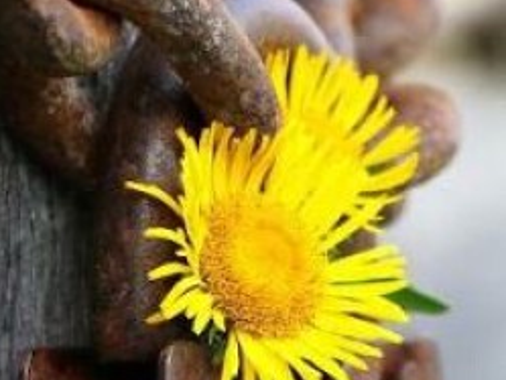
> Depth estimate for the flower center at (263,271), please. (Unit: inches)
~18.7 inches
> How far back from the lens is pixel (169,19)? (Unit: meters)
~0.457 meters
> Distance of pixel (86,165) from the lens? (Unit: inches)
~18.9 inches
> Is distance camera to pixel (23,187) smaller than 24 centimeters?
no
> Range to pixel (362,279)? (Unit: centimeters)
~48.7 centimeters
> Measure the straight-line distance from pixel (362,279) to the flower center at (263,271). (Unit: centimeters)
~1.8 centimeters
